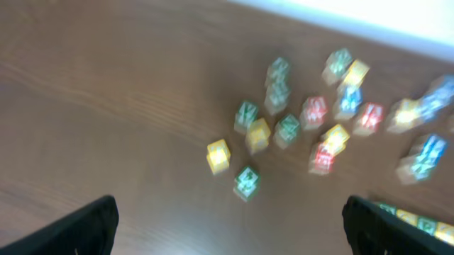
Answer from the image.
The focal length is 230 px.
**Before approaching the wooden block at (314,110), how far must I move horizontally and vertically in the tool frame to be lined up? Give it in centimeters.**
right 14.7, down 7.5

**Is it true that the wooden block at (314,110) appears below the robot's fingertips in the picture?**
Nope

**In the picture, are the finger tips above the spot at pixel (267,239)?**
Yep

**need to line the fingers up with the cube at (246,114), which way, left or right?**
right

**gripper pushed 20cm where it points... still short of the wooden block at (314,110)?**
Yep

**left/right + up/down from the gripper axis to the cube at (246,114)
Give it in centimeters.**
right 3.0, down 7.9

